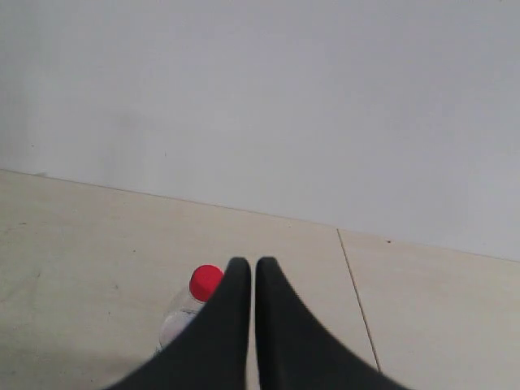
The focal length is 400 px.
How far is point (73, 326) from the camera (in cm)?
54.5
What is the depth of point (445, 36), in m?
0.614
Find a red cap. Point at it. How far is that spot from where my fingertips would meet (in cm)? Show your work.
Where the fingertips would meet: at (257, 284), depth ≈ 12.0 cm
Red cap: at (206, 278), depth ≈ 38.1 cm
Forward = object depth - fingertip depth = 38.1 - 12.0 = 26.1 cm
Right of the fingertips ≈ -4.9 cm
Down from the fingertips ≈ 6.3 cm
Straight-line distance = √(forward² + right² + down²) = √(26.1² + (-4.9)² + 6.3²) = 27.3 cm
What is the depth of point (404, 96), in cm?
67.5
